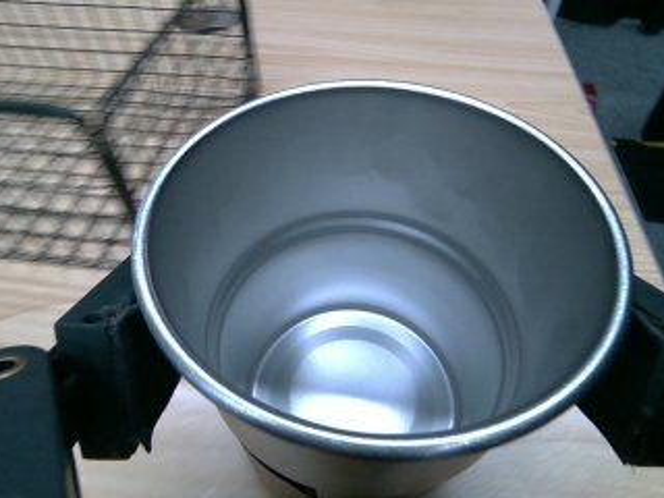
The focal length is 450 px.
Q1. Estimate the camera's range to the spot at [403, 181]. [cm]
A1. I'd say 10 centimeters.

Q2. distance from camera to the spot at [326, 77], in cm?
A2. The camera is 28 centimeters from the spot at [326, 77].

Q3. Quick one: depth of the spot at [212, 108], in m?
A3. The depth is 0.25 meters.

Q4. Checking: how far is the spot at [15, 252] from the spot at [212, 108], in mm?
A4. Close to 126 millimeters.

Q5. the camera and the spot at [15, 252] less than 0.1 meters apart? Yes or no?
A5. no

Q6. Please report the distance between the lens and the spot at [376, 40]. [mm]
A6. Maybe 311 millimeters.

